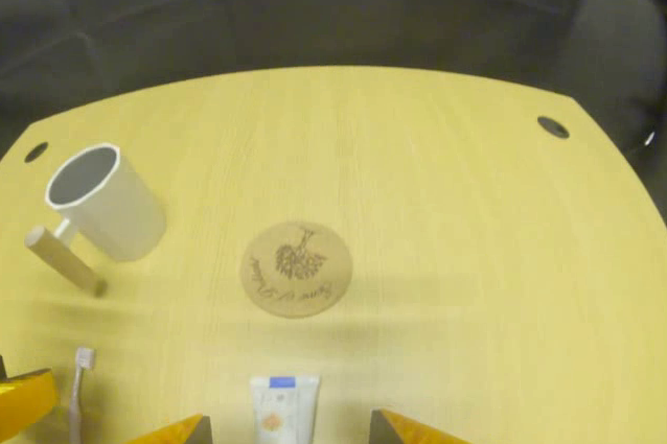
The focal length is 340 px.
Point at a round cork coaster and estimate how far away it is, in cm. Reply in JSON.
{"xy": [298, 257], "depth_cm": 27.9}
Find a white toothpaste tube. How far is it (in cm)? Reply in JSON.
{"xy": [283, 393], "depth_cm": 21.8}
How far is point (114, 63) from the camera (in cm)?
48.2
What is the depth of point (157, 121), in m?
0.439
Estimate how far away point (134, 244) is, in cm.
28.8
